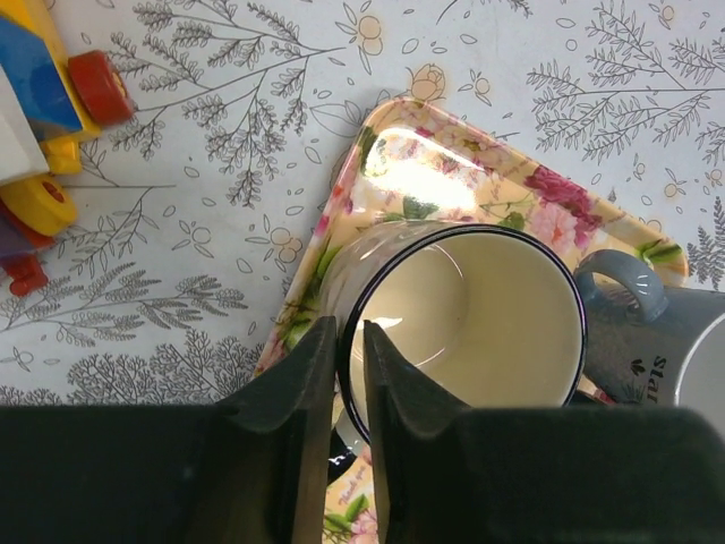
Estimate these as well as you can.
How far do I shift left or right to line up with the cream cup seen at (486,306) in centimetres? Count right as positive.
Answer:
6.0
Forward gap along the gripper's axis between gripper tips and the cream cup seen at (486,306) in centimetres?
Answer:
3.4
From the wrist camera, does the tray seen at (454,147) show up left or right of the gripper?
Answer:
right
What distance is the tray seen at (454,147) from the camera at in centimetres?
Answer:
22.3
